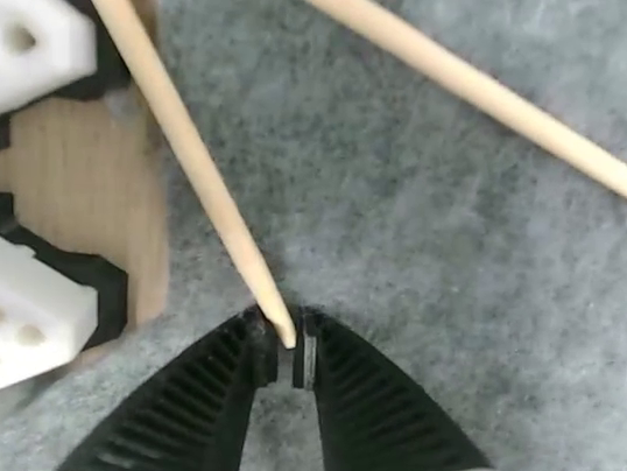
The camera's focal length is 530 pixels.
| the surface at (222, 92) depth estimate | 12.1 centimeters. |
| the surface at (110, 240) depth estimate | 13.0 centimeters. |
| the surface at (372, 167) depth estimate | 12.7 centimeters. |
| the surface at (493, 120) depth estimate | 12.6 centimeters. |
| the surface at (69, 47) depth estimate | 10.2 centimeters. |
